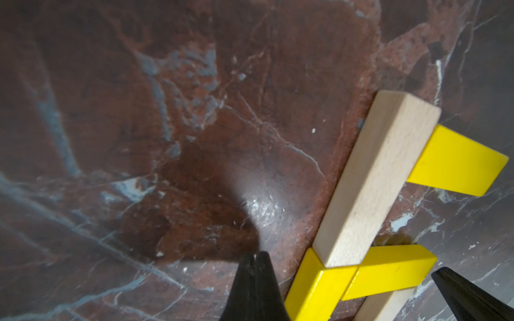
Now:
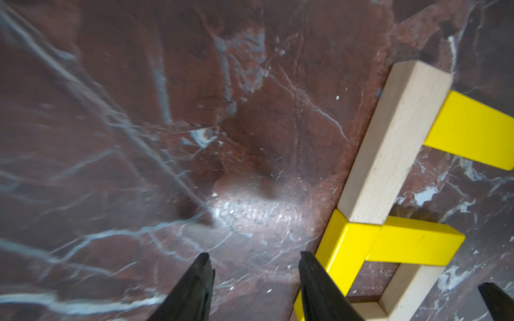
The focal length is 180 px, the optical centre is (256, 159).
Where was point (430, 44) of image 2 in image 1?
[418, 68]
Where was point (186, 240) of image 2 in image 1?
[126, 308]
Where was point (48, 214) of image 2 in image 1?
out of view
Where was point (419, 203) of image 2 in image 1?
[395, 229]
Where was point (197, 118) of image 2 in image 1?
[122, 166]
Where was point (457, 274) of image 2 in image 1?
[423, 284]
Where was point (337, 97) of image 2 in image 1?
[313, 130]
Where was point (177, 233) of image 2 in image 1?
[111, 304]
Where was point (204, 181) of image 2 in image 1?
[143, 241]
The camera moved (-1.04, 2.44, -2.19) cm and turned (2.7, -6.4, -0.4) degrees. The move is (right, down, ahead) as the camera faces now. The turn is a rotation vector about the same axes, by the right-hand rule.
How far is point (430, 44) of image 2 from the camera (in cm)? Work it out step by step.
In image 1: (418, 68)
Lens distortion: small, but non-square pixels can throw off triangulation
Depth ≈ 10.3 cm
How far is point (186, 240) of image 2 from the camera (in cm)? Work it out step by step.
In image 1: (126, 308)
Lens distortion: small, but non-square pixels can throw off triangulation
Depth ≈ 11.2 cm
